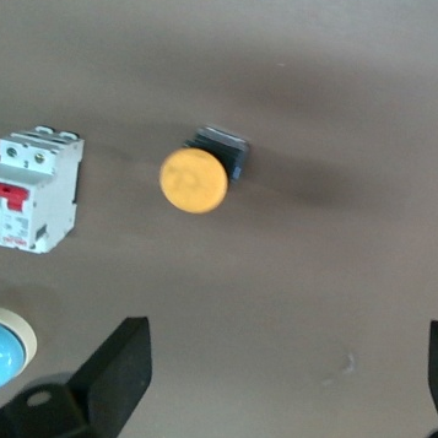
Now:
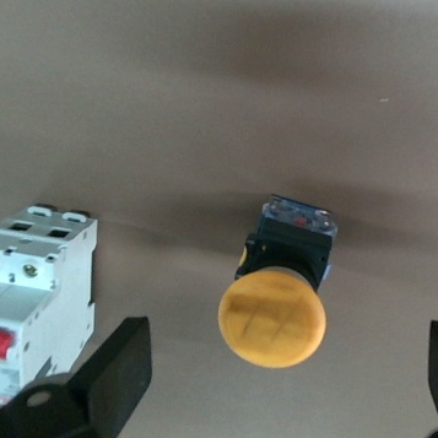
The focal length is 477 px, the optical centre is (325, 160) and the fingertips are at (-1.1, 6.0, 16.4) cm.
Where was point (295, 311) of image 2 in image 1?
[207, 173]
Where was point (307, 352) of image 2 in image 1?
[214, 201]
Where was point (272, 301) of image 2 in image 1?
[194, 165]
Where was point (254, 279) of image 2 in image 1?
[183, 152]
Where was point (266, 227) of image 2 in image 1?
[198, 139]
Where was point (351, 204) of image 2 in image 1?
[260, 136]
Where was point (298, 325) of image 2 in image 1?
[209, 182]
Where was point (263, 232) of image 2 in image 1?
[195, 141]
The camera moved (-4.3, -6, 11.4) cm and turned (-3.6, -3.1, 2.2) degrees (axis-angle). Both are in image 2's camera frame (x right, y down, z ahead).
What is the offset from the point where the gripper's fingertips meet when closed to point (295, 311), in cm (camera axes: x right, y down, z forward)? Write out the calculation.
Same point in image 1: (207, 173)
Lens distortion: small
Corrected for the turn = (207, 173) rotated by (3.6, 3.1, -2.2) degrees = (234, 147)
Parallax in y = 147 - 311 = -164 px
Pixels from centre = 147 - 160 = -13 px
Depth = (focal length × move down - pixels from centre × move ahead) / parallax = (477 × (-6) - (-13) × 11.4) / (-164) = (-2862 - (-148.2)) / (-164) = -2713.8 / (-164) = 16.5 cm
Right of the camera = (x - centre x) × depth / focal length = (295 - 325) × 16.5 / 477 = -1.0 cm
Down from the camera = (y - centre y) × depth / focal length = (311 - 160) × 16.5 / 477 = 5.2 cm
From the fingertips = (right, down, depth) - fingertips = (-1.0, 5.2, 16.5) - (-1.1, 6.0, 16.4) = (0.1, -0.8, 0.1) cm
Between the fingers? yes
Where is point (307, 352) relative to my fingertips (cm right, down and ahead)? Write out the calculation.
Same point in image 1: (214, 201)
Lens distortion: small
Corrected for the turn = (214, 201) rotated by (3.6, 3.1, -2.2) degrees = (242, 174)
Parallax in y = 174 - 352 = -178 px
Pixels from centre = 174 - 160 = 14 px
Depth = (focal length × move down - pixels from centre × move ahead) / parallax = (477 × (-6) - 14 × 11.4) / (-178) = (-2862 - 159.6) / (-178) = -3021.6 / (-178) = 17.0 cm
Right of the camera = (x - centre x) × depth / focal length = (307 - 325) × 17.0 / 477 = -0.6 cm
Down from the camera = (y - centre y) × depth / focal length = (352 - 160) × 17.0 / 477 = 6.8 cm
From the fingertips = (right, down, depth) - fingertips = (-0.6, 6.8, 17.0) - (-1.1, 6.0, 16.4) = (0.5, 0.8, 0.6) cm
Between the fingers? maybe
